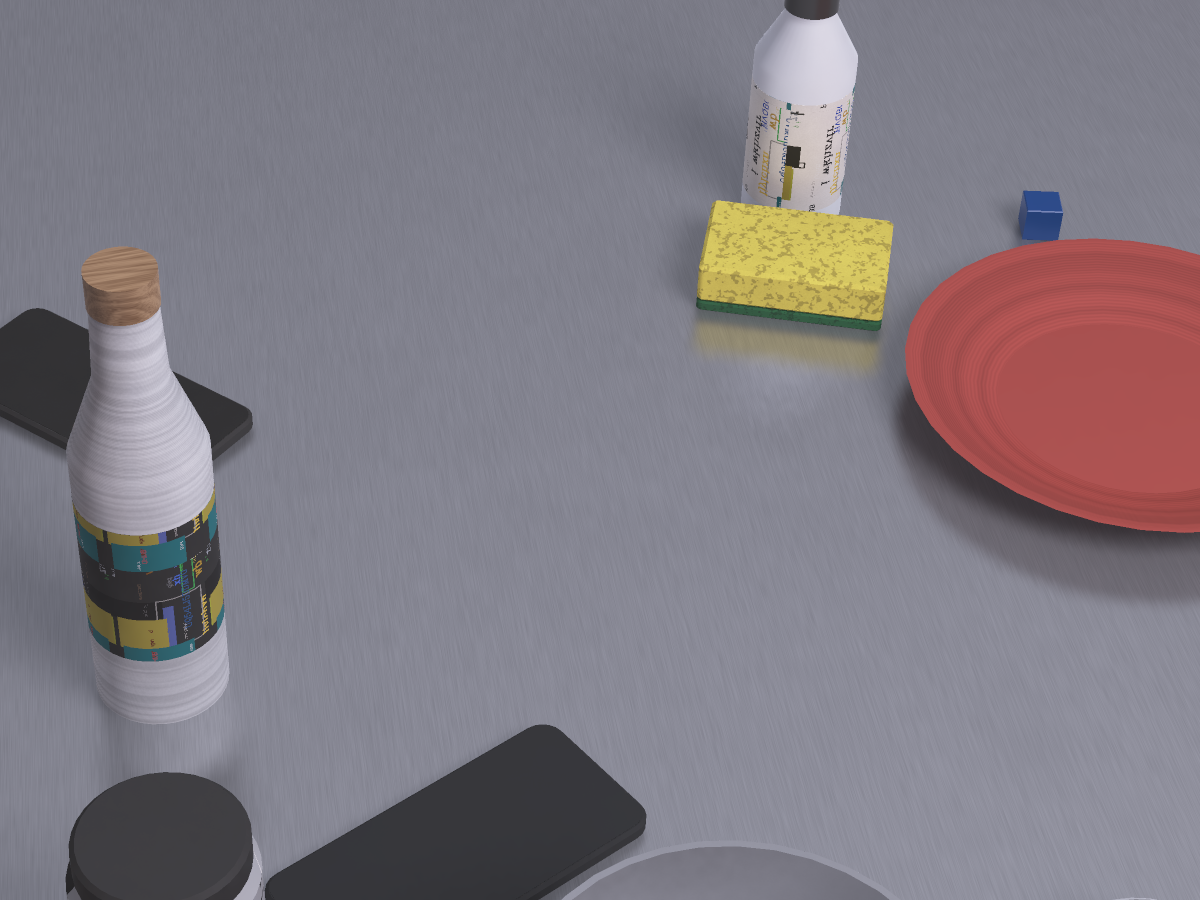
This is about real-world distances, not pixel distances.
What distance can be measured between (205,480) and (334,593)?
0.496ft

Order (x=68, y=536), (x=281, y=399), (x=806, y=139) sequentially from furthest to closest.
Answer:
(x=806, y=139) > (x=281, y=399) > (x=68, y=536)

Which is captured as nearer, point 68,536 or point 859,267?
point 68,536

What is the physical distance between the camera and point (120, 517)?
1050mm

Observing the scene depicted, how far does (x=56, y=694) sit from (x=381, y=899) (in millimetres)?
195

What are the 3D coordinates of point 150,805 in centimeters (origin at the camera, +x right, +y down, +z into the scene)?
(-16.3, 12.9, 92.1)

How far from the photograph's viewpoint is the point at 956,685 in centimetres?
116.9

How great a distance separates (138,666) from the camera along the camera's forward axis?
110.8 centimetres

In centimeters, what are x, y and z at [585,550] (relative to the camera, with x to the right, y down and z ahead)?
(-0.7, 4.9, 122.8)

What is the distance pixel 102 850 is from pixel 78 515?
0.204 m

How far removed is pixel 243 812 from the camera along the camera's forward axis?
0.921 m

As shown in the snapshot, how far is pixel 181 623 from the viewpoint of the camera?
3.596 ft

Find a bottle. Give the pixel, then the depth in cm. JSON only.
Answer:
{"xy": [144, 507], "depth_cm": 104.7}

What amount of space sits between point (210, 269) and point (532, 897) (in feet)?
1.552

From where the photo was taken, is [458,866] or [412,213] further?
[412,213]

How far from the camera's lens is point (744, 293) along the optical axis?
4.473ft

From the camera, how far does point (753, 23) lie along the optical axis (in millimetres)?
1603

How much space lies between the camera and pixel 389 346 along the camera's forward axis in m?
1.342

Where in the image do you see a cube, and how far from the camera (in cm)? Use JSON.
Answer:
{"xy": [1040, 215], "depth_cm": 142.5}
